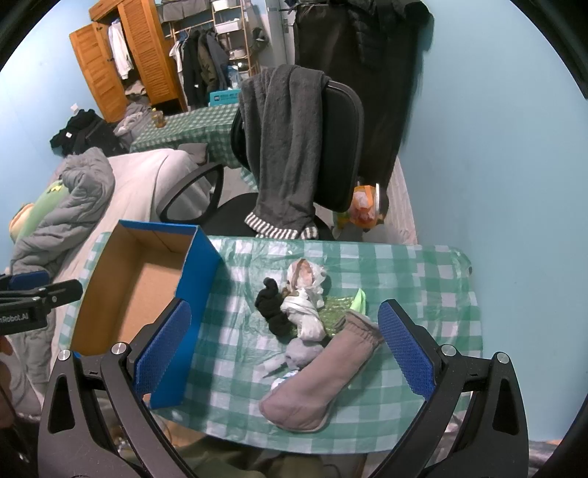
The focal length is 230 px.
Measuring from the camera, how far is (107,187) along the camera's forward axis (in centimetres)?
99.8

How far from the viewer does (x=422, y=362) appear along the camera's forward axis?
0.062 m

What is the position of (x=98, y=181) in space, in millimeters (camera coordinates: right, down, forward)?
(-1031, -320, 915)

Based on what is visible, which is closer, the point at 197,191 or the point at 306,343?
the point at 306,343

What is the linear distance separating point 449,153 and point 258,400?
737mm

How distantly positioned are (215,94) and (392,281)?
6.958 feet

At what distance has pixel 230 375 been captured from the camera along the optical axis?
0.326 m

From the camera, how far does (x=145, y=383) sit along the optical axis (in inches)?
2.38

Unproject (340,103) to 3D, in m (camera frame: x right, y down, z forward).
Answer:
(0.138, -0.333, 0.475)

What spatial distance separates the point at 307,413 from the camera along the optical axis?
242mm

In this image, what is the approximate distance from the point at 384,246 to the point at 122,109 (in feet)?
9.666

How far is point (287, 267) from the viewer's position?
1.404ft

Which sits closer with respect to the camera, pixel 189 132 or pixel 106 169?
pixel 106 169

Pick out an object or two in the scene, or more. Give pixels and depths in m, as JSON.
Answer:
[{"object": "checked desk", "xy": [422, 265], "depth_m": 0.394}]

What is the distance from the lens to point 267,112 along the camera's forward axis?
1.896 feet

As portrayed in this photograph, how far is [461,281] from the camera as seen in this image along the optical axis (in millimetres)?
356

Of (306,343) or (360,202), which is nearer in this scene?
(306,343)

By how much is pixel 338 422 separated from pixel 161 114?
2.265 m
